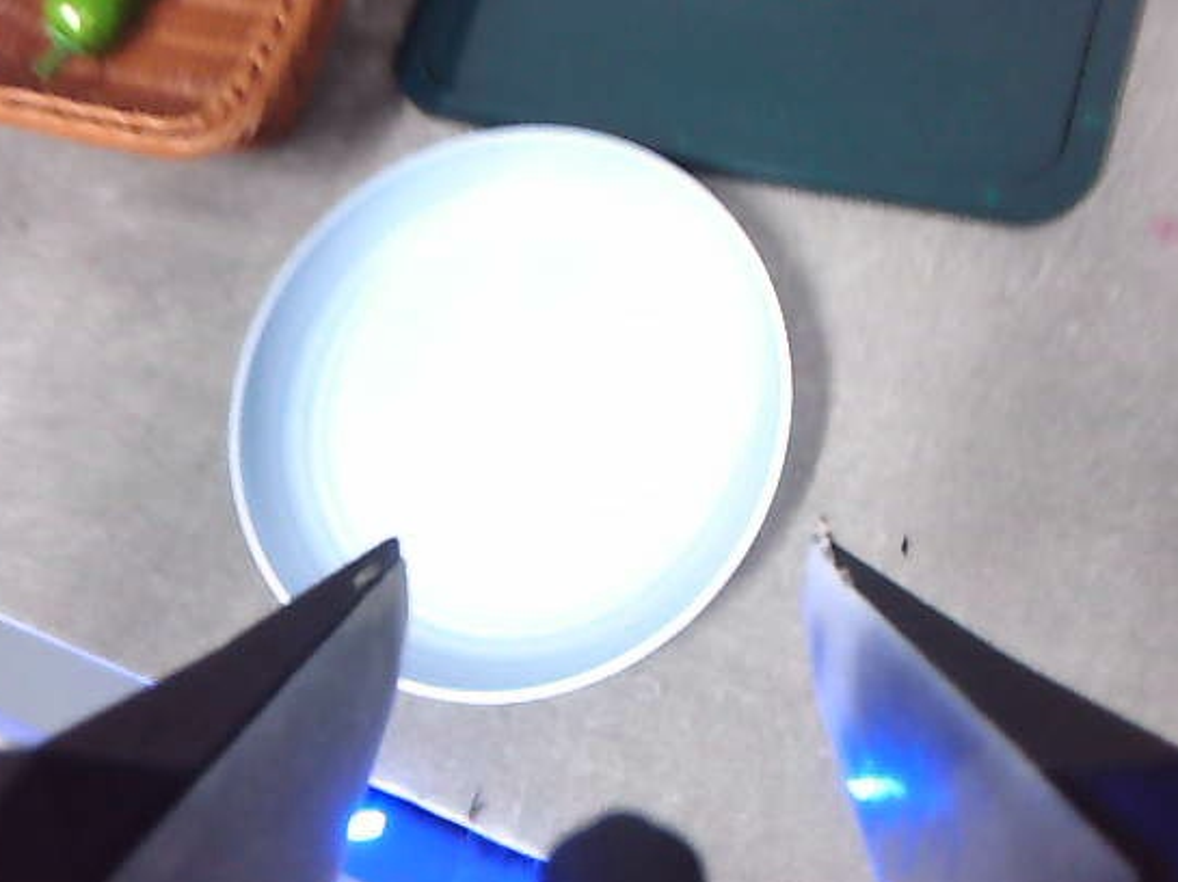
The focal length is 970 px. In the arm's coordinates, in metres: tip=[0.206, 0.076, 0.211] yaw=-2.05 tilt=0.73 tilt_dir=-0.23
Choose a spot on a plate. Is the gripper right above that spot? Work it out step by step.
Plate: pixel (515, 403)
Spot straight below the gripper: (743, 674)
Offset right in the image ≈ -0.078 m
Offset up in the image ≈ 0.094 m
Image right, in the arm's axes = (cos(yaw), sin(yaw)) = (cos(-2.05), sin(-2.05)) = (-0.461, -0.887)
Image up, in the arm's axes = (-sin(yaw), cos(yaw)) = (0.887, -0.461)
Move = offset right × image right + offset up × image up = -0.078 × (-0.461, -0.887) + 0.094 × (0.887, -0.461) = (0.119, 0.026) m
Goal = tip + move = (0.206, 0.076) + (0.119, 0.026) = (0.325, 0.102) m
Distance to move = √(0.119² + 0.026²) = 0.122 m
Lined up (within 0.02 m)? 0.122 ≥ 0.02, so no
